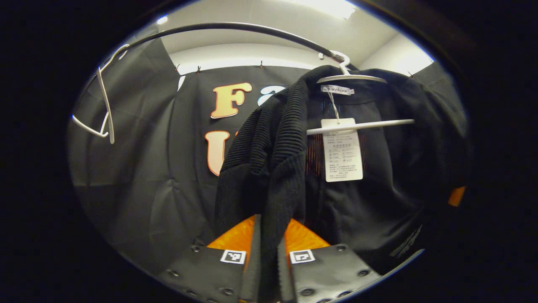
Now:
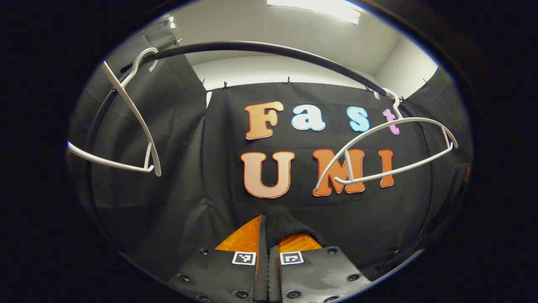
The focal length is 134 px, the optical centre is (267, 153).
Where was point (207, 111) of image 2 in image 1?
[177, 93]
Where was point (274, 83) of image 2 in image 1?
[246, 66]
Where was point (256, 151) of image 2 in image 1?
[220, 129]
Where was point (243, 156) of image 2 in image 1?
[207, 135]
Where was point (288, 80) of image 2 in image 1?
[261, 63]
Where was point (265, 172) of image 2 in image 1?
[228, 151]
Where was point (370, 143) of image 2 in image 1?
hidden
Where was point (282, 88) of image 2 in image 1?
[253, 70]
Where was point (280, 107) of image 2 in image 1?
[249, 88]
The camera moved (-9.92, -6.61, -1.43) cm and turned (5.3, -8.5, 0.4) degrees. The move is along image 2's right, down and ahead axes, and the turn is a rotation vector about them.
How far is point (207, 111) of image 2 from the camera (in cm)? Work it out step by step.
In image 1: (177, 93)
Lens distortion: too large to triangulate
Depth by eye ≈ 88.5 cm
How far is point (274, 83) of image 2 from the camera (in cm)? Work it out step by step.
In image 1: (246, 66)
Lens distortion: too large to triangulate
Depth by eye ≈ 91.6 cm
